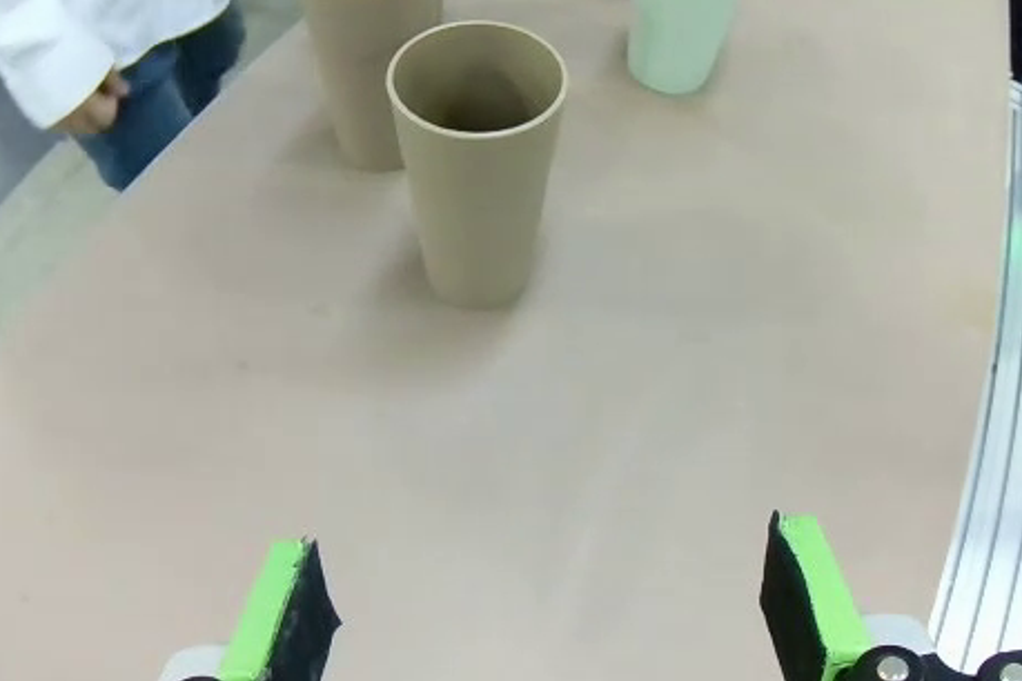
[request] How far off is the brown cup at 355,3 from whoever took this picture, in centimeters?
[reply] 42.7 cm
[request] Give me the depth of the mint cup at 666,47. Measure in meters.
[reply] 0.570 m
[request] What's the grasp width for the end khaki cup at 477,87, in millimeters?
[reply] 72 mm
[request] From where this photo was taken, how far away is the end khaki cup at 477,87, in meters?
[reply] 0.436 m
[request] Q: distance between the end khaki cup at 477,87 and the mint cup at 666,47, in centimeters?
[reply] 21.0 cm
